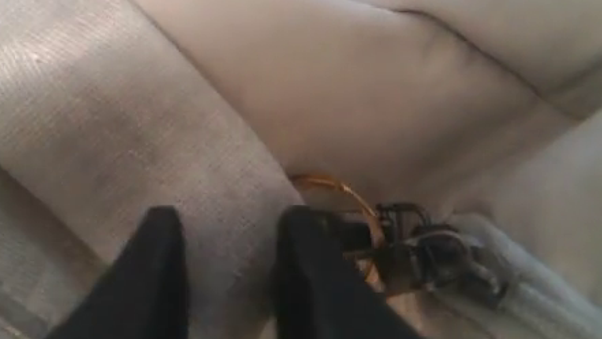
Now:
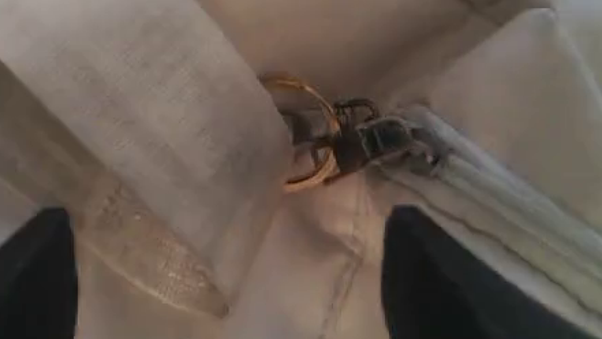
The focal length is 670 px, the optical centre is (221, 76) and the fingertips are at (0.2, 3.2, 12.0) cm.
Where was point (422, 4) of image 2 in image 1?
[480, 93]
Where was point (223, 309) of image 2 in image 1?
out of view
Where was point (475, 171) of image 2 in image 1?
[552, 306]
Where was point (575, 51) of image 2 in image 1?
out of view
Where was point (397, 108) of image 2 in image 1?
[453, 215]
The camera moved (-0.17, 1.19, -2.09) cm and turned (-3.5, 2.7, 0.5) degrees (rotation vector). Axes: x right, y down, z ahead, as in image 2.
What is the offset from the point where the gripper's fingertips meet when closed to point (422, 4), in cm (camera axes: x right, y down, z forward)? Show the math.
In image 1: (480, 93)
Lens distortion: small
Corrected for the turn = (480, 93) rotated by (3.5, -2.7, -0.5) degrees = (444, 50)
Disparity in y = 50 − 4 = 46 px
Pixels from centre = 50 − 76 = -26 px
Depth = (focal length × move down − pixels from centre × move ahead) ÷ disparity = (670 × 1.19 − (-26) × (-2.09)) ÷ 46 = (797.3 − 54.34) ÷ 46 = 742.96 ÷ 46 = 16.2 cm
Right of the camera = (x − centre x) × depth ÷ focal length = (422 − 221) × 16.2 ÷ 670 = 4.9 cm
Down from the camera = (y − centre y) × depth ÷ focal length = (4 − 76) × 16.2 ÷ 670 = -1.7 cm
Offset = (right, down, depth) − fingertips = (4.9, -1.7, 16.2) − (0.2, 3.2, 12.0) = (4.7, -4.9, 4.2) cm
Between the fingers? no
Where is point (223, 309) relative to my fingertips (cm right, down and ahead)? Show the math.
In image 1: out of view, so can't triangulate
Estimated depth ≈ 14.5 cm
Right of the camera = (x − centre x) × depth ÷ focal length = (223 − 221) × 14.5 ÷ 670 = 0.0 cm
Down from the camera = (y − centre y) × depth ÷ focal length = (309 − 76) × 14.5 ÷ 670 = 5.0 cm
Offset = (right, down, depth) − fingertips = (0.0, 5.0, 14.5) − (0.2, 3.2, 12.0) = (-0.2, 1.8, 2.5) cm
Between the fingers? no
